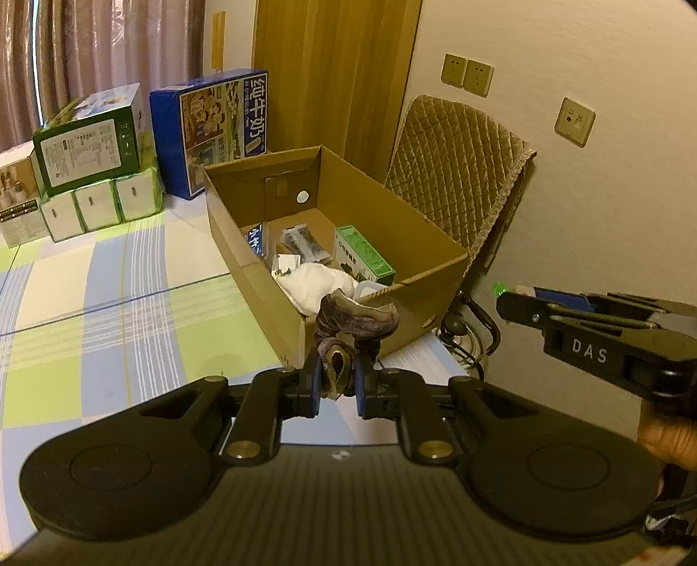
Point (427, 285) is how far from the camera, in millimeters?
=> 336 mm.
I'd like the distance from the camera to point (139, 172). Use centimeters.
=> 48.2 cm.
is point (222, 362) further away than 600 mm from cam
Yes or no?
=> No.
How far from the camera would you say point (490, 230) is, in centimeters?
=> 75.0 cm.
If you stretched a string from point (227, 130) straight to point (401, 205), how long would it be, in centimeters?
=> 43.4 cm.
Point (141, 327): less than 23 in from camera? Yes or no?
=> Yes.
